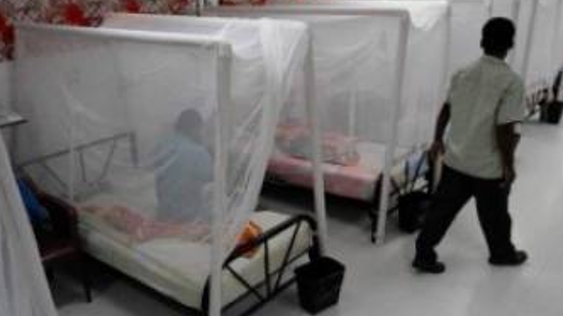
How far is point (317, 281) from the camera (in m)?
3.125
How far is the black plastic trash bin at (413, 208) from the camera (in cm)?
402.7
